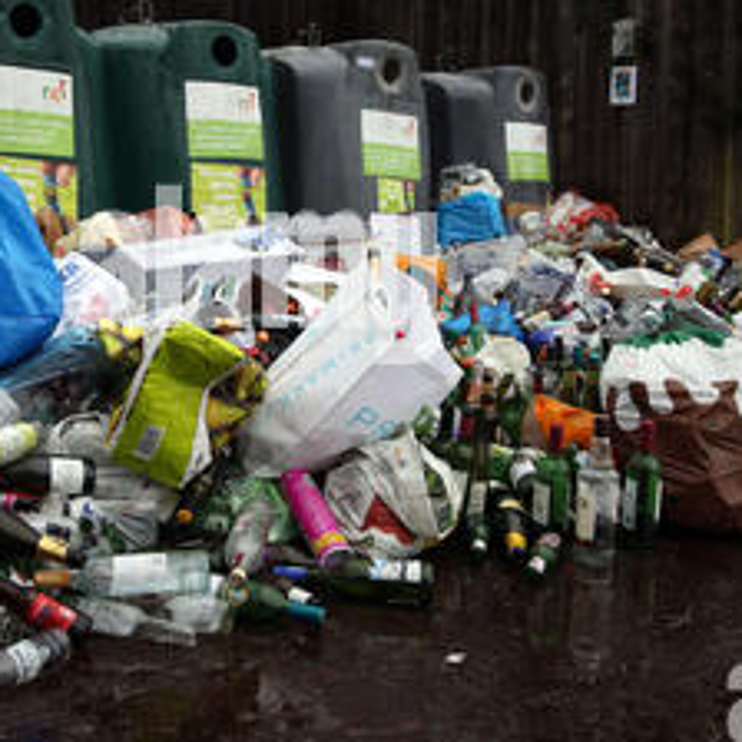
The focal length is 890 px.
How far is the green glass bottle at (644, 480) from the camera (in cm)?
240.4
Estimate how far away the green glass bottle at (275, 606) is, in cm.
187.8
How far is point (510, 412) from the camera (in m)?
2.758
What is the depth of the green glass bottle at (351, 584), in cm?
200.0
